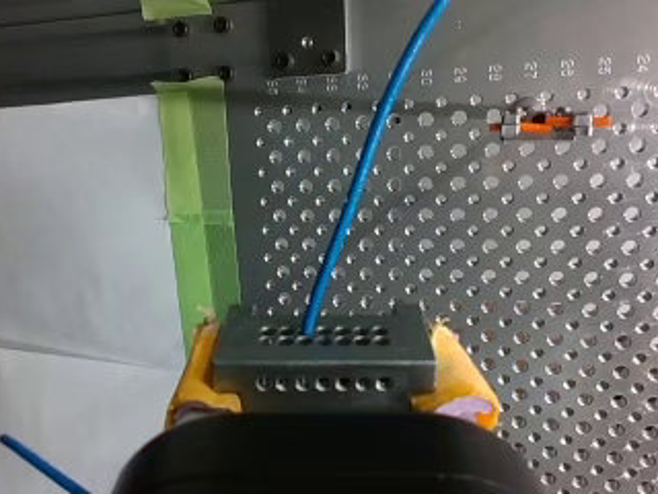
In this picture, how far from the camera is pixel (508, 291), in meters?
~0.401 meters
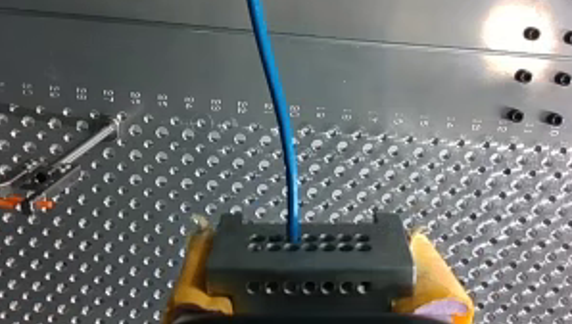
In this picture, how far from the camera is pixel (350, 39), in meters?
~0.424 meters
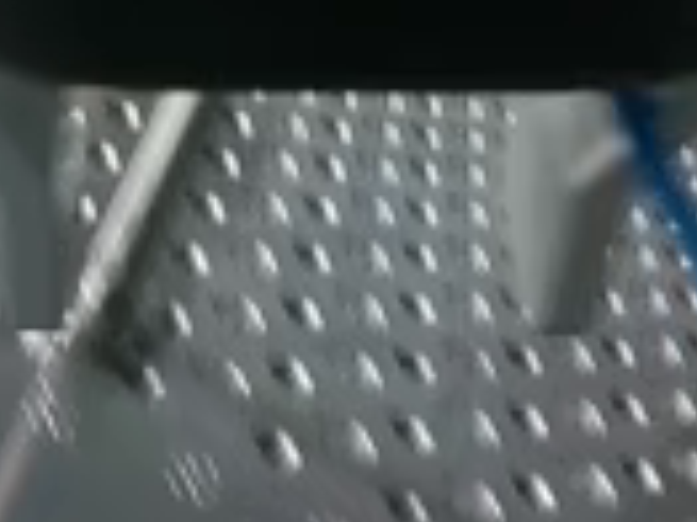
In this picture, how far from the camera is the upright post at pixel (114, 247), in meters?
~0.219 meters
